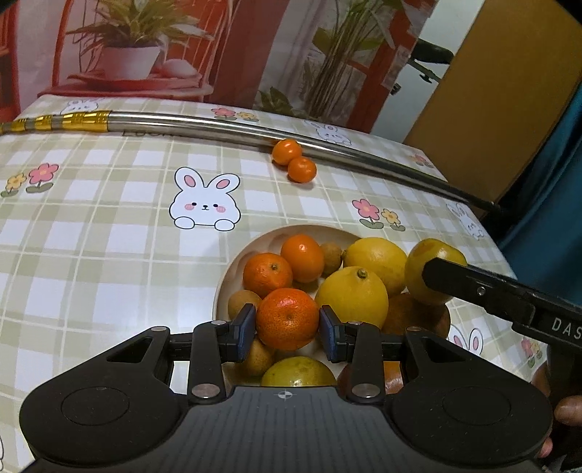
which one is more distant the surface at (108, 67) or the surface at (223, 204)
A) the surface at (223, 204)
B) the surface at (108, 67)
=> B)
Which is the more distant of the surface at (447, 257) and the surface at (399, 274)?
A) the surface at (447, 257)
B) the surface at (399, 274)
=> B)
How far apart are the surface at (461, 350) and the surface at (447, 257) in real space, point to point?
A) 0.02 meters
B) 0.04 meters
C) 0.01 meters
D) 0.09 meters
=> D)
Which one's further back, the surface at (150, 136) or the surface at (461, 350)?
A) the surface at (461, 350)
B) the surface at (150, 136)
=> B)
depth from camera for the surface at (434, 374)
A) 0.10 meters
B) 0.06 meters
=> B)
